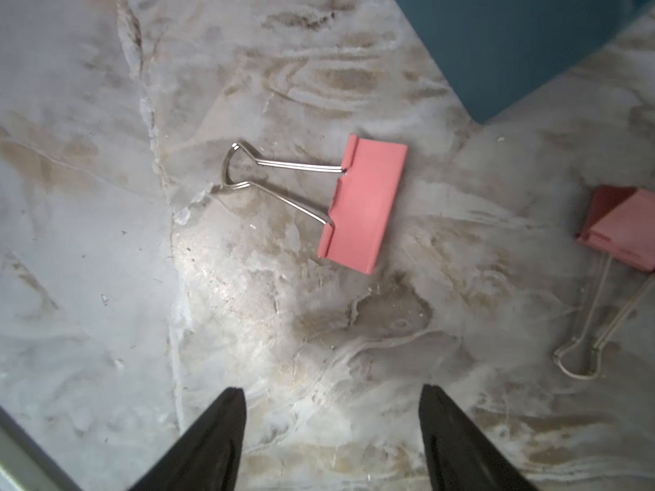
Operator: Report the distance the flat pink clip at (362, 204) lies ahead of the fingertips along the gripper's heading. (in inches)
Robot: ~2 in
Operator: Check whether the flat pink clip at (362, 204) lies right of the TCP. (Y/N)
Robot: Y
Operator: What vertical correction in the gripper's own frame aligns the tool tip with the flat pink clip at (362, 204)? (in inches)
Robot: up: 2 in
